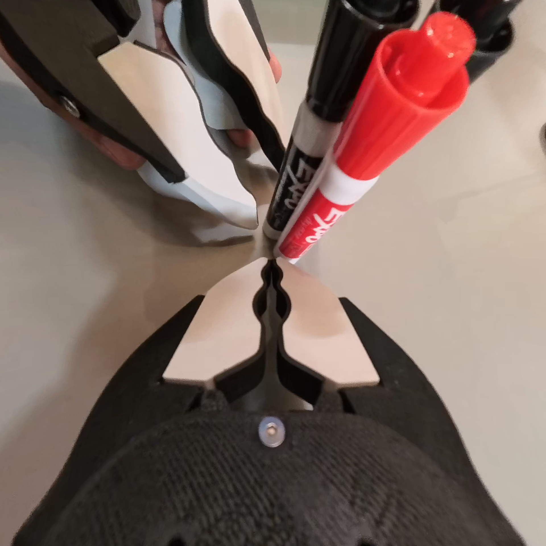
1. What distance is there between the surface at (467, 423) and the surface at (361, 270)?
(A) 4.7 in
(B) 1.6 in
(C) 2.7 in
(A)
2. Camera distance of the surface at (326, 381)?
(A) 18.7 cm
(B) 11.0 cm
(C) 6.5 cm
(C)
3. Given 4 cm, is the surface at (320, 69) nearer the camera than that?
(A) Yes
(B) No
(B)
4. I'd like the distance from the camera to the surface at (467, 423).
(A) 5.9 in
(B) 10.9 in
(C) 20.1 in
(A)
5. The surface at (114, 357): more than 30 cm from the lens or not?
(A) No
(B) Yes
(A)
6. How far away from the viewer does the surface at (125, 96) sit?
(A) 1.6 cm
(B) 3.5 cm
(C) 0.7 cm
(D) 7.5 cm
(D)
